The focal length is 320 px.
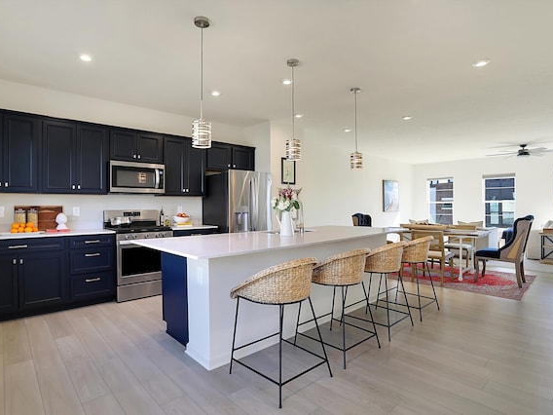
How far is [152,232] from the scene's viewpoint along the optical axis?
433cm

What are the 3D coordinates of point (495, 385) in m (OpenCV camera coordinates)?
(1.48, 1.20, 2.22)

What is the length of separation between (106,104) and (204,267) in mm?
3324

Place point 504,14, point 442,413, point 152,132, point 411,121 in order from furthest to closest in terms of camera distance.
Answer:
point 411,121 > point 152,132 > point 504,14 > point 442,413

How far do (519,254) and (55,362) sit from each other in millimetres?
5942

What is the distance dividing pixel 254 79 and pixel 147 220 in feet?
8.52

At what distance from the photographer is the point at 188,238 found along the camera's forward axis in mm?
3083

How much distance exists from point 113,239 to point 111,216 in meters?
0.54

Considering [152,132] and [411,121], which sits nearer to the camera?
[152,132]

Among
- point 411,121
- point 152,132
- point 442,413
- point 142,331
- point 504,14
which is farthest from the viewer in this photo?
point 411,121

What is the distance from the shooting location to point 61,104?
4.09 metres

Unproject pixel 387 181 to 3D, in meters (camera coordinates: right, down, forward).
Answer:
(3.24, -0.76, 9.57)

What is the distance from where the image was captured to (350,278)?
2547 mm

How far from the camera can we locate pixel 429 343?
114 inches

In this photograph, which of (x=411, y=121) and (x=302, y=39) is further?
(x=411, y=121)

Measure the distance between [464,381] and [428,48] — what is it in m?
2.76

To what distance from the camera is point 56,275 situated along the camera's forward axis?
363cm

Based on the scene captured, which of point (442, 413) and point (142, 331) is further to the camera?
point (142, 331)

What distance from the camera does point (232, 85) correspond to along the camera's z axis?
12.7 ft

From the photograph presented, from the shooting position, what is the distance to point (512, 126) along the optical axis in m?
5.82

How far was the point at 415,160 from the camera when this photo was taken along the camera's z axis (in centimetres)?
998

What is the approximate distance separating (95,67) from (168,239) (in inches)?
79.4

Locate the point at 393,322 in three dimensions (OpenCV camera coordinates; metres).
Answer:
(1.20, 1.18, 3.35)
